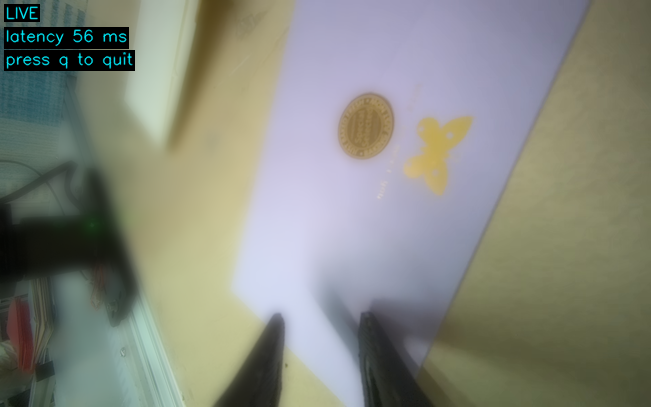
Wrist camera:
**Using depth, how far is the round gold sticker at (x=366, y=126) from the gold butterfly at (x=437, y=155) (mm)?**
Roughly 30 millimetres

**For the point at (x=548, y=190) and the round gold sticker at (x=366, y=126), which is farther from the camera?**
The round gold sticker at (x=366, y=126)

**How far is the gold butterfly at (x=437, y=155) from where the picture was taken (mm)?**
Roughly 82 millimetres

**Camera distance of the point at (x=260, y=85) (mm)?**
Roughly 132 millimetres

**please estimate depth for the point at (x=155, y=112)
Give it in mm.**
Roughly 205 millimetres

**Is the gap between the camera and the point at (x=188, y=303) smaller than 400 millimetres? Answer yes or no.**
Yes

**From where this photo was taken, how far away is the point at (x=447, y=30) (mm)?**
Roughly 80 millimetres

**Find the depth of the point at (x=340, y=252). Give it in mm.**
Roughly 105 millimetres

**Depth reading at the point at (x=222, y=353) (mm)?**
Roughly 158 millimetres

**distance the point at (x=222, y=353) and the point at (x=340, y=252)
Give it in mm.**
Roughly 121 millimetres

